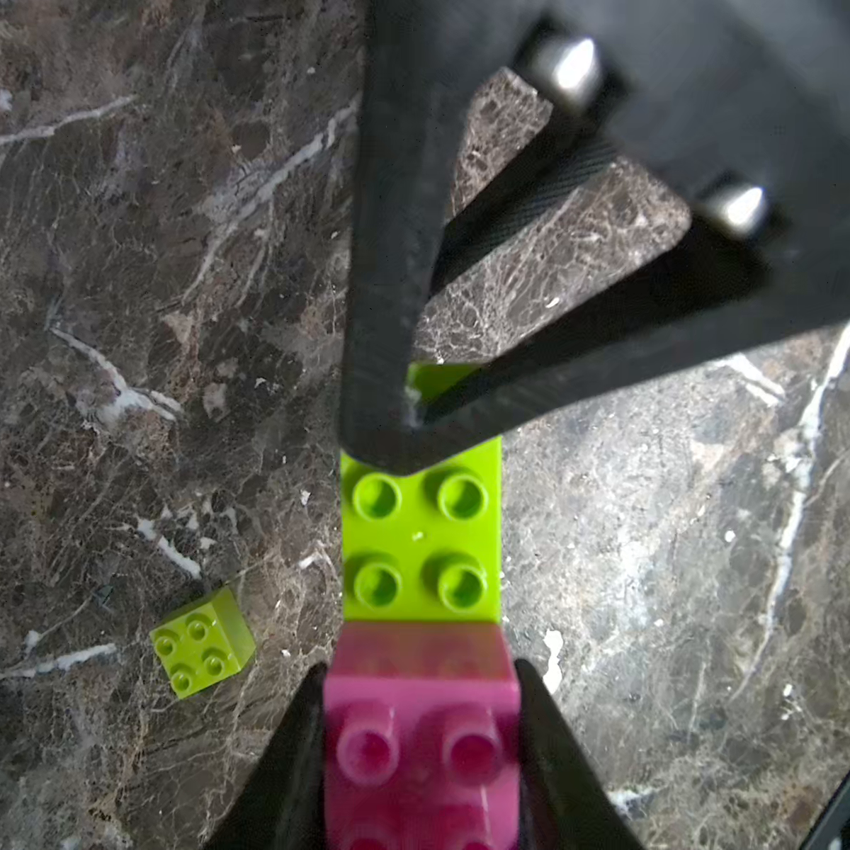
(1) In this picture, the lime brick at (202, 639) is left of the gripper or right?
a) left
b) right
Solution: a
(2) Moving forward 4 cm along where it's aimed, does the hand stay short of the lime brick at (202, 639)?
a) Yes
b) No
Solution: a
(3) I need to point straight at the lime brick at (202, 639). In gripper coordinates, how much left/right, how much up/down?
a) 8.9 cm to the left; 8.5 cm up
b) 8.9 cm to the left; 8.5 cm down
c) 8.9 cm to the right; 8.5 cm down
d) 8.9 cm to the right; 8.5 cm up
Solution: b
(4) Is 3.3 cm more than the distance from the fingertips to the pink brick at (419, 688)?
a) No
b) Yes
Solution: b
